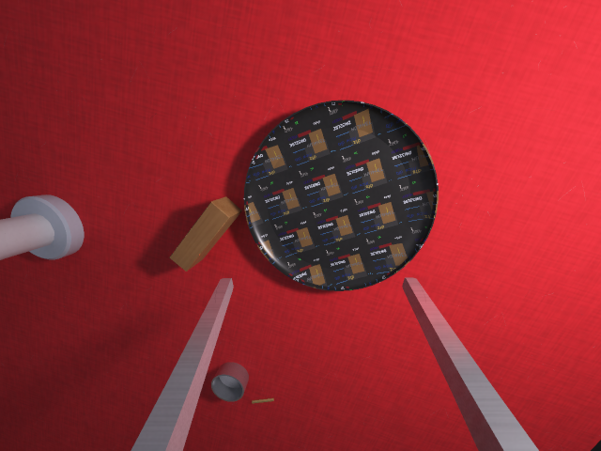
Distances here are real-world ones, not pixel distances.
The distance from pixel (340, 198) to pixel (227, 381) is 13.2 in.
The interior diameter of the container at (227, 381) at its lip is 1.8 in.
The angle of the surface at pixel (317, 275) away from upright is 63°.
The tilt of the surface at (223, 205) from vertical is 1°.
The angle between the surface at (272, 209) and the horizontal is 0°.
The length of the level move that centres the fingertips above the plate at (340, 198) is 1.1 in.
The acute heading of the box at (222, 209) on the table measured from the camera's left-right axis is 49°.
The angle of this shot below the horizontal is 74°.
